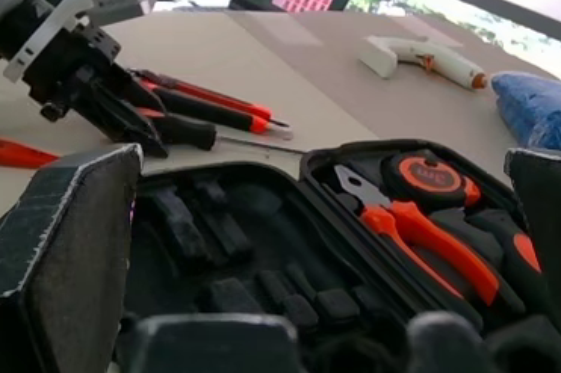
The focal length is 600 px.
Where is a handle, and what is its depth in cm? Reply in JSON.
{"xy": [416, 228], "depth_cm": 35.8}
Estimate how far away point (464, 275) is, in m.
0.335
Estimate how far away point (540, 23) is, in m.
0.902
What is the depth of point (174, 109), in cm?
47.0
